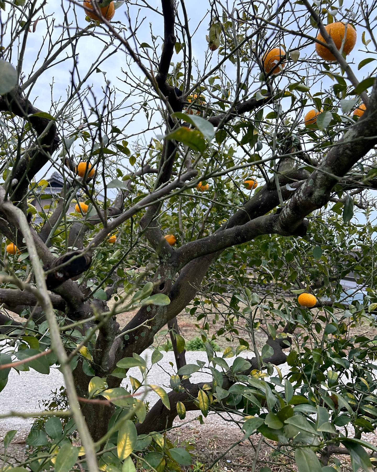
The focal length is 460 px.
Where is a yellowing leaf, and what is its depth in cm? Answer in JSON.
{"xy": [126, 439], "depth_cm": 89.6}
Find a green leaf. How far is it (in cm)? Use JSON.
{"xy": [198, 124], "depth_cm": 76.9}
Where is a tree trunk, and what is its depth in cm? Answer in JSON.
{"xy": [92, 409], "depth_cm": 173.3}
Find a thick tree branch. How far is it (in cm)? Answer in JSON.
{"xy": [193, 391], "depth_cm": 186.4}
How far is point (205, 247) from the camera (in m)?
1.726
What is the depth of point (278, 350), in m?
2.233
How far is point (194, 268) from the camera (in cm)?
194.8
